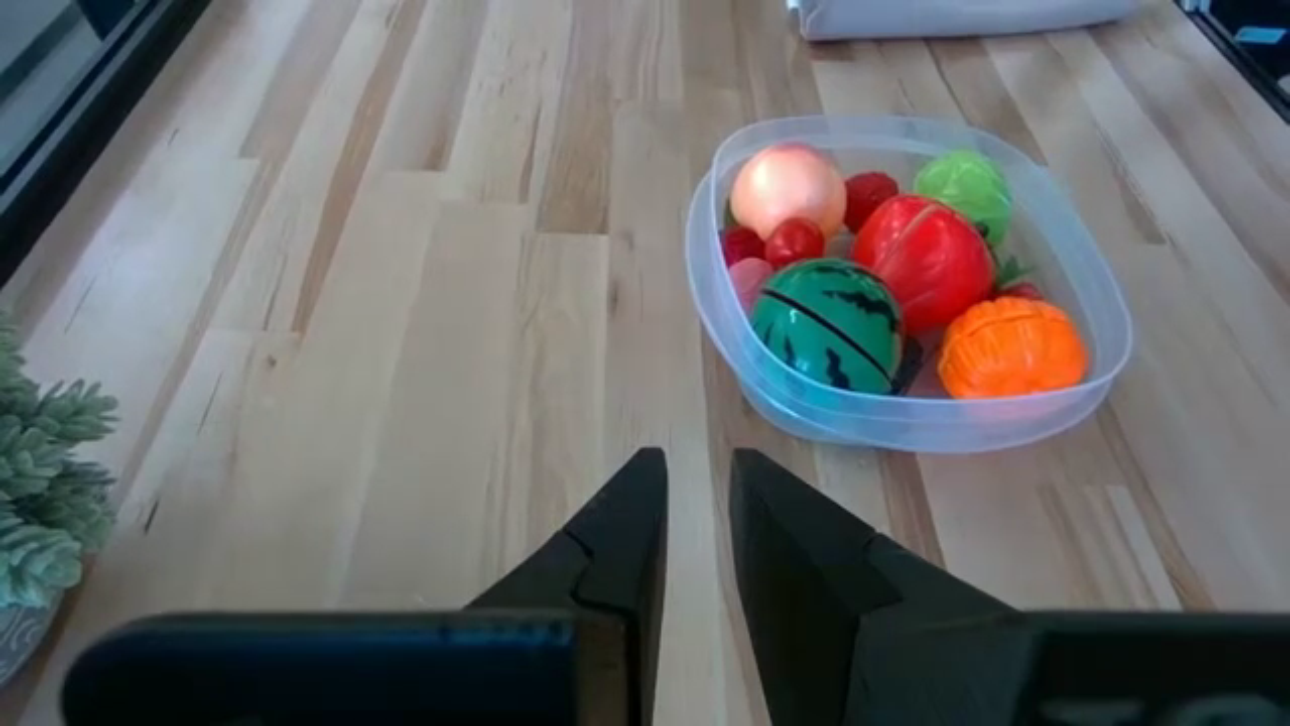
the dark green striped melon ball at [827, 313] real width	5.6 centimetres
